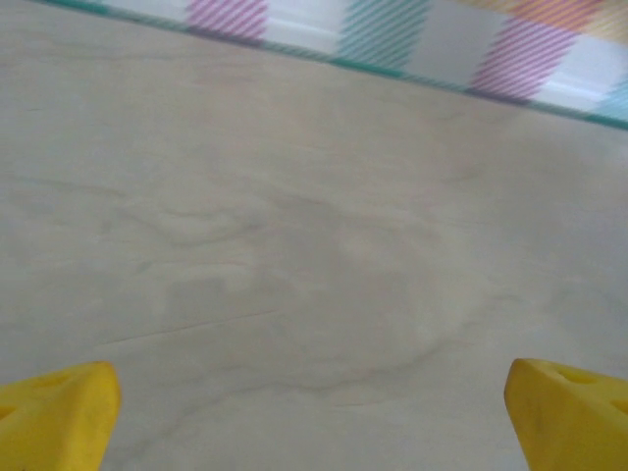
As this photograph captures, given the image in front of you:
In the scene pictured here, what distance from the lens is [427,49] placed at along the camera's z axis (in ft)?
1.480

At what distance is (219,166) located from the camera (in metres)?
0.318

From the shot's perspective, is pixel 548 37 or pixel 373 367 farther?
pixel 548 37

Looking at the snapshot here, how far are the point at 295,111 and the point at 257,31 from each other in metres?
0.140

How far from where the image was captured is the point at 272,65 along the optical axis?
16.38 inches

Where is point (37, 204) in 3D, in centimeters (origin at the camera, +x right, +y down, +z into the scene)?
(-18.9, -2.2, 26.6)

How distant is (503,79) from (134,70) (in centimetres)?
42.6

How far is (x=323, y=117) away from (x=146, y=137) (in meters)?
0.166

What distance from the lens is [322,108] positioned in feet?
1.278

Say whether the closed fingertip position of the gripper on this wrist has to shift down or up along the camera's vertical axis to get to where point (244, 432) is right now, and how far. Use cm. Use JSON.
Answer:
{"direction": "down", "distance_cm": 7.2}

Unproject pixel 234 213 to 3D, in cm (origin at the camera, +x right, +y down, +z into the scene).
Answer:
(-5.7, -1.8, 29.4)

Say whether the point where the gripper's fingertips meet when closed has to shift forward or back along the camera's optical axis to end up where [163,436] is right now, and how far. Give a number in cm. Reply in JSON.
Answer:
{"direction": "forward", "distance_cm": 10.8}

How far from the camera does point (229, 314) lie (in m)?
0.247

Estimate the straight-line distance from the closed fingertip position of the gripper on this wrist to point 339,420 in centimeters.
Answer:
14.9

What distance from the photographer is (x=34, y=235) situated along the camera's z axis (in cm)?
25.2

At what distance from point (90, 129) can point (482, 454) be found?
368mm

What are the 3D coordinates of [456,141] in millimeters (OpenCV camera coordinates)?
(155, -99, 401)

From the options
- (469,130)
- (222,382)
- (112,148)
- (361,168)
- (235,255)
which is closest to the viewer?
(222,382)

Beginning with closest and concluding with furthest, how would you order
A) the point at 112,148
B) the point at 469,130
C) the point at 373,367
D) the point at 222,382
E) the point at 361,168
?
the point at 222,382, the point at 373,367, the point at 112,148, the point at 361,168, the point at 469,130

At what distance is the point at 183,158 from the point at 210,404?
0.194 metres

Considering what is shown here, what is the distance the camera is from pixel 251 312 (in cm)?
25.1

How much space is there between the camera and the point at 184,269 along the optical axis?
0.259 meters

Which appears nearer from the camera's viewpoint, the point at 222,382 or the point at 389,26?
the point at 222,382

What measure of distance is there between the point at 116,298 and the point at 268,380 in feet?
0.351

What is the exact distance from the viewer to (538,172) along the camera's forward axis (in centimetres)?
39.8

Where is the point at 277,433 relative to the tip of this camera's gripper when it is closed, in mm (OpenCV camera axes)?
(-18, 74, 119)

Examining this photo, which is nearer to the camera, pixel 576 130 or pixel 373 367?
pixel 373 367
